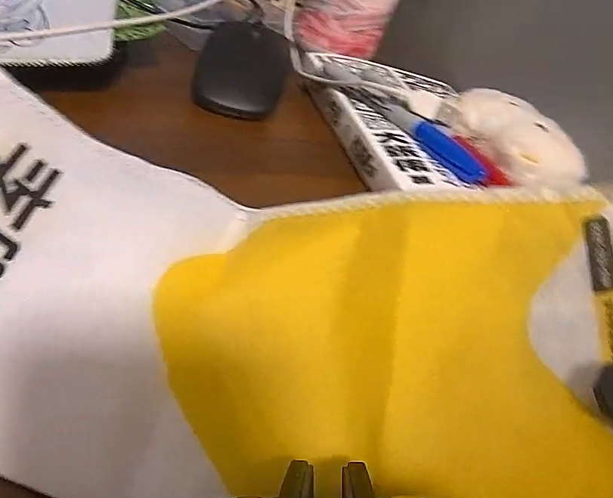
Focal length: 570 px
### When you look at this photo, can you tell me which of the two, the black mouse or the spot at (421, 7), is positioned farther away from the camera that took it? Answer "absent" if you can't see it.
the spot at (421, 7)

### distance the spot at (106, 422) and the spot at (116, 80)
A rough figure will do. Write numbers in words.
twenty-four centimetres

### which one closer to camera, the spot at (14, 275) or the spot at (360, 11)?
the spot at (14, 275)

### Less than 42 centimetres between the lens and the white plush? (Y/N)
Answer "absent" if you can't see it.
Y

